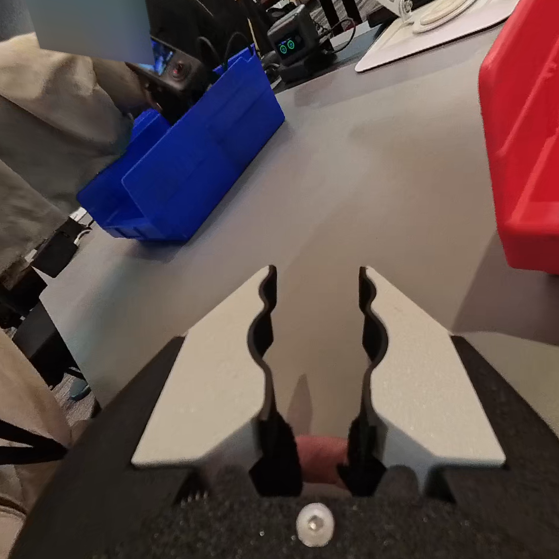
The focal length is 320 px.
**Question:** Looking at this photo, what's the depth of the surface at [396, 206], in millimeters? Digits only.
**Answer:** 246

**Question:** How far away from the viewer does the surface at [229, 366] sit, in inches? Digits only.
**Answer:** 3.3

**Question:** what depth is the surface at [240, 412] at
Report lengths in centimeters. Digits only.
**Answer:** 7.1

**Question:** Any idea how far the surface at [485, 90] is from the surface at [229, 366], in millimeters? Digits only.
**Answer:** 112

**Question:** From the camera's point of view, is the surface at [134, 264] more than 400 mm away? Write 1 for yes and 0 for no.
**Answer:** 1

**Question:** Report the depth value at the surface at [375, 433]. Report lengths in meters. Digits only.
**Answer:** 0.067

